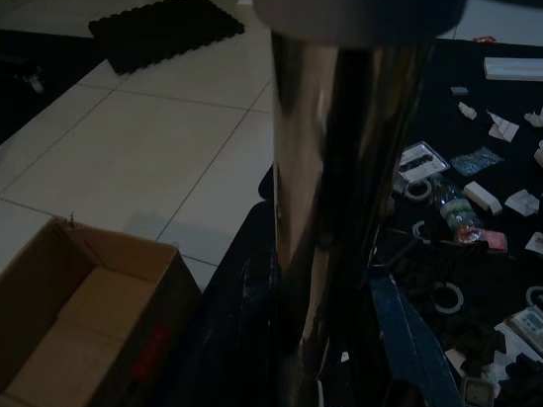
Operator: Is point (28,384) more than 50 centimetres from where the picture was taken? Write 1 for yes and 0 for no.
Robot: 1
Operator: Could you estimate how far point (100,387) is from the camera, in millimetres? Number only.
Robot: 561
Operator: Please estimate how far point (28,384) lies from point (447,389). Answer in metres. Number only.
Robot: 0.893
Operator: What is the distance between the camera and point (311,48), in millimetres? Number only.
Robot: 64
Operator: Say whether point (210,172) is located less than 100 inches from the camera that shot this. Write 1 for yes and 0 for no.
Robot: 1
